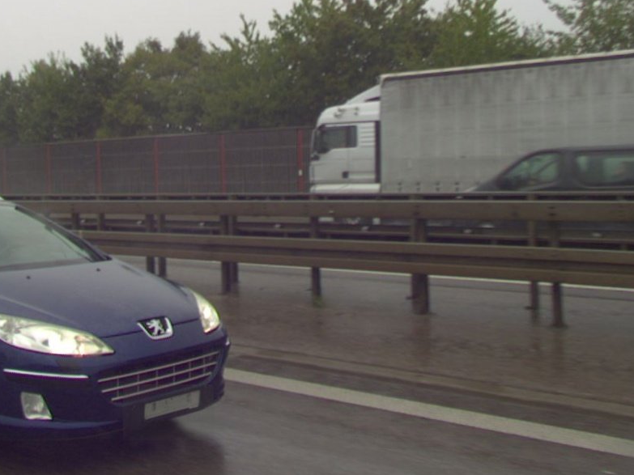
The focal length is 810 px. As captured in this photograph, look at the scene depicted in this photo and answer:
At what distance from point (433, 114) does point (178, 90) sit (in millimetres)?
21875

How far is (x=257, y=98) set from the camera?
3415 cm

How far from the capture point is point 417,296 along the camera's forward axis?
31.5 feet

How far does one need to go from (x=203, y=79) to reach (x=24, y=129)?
43.3 feet

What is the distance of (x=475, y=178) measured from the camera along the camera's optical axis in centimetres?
2007

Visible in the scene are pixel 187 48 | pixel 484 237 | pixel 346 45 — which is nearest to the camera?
pixel 484 237

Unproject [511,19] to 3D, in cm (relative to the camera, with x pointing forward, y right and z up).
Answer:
(3295, 750, 839)

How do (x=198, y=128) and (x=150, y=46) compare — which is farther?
(x=150, y=46)

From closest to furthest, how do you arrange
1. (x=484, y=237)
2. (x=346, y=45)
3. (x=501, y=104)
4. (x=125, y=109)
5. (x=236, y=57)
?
(x=484, y=237)
(x=501, y=104)
(x=346, y=45)
(x=236, y=57)
(x=125, y=109)

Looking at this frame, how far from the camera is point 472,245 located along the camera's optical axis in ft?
26.3

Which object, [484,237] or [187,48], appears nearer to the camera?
[484,237]

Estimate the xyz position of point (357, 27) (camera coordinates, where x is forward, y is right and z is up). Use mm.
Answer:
(32070, 1512, 8062)

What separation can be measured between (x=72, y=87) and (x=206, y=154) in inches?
447

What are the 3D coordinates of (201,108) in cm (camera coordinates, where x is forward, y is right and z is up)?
(3548, -518, 558)

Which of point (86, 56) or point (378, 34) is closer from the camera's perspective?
point (378, 34)

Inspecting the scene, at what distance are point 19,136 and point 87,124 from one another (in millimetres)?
8307

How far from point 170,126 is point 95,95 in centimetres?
487

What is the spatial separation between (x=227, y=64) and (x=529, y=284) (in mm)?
29792

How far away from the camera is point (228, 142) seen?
34.4 meters

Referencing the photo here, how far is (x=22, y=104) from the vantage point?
150ft

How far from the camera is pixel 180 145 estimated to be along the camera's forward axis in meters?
36.1

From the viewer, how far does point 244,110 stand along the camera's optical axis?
115ft

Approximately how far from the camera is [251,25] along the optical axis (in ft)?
119
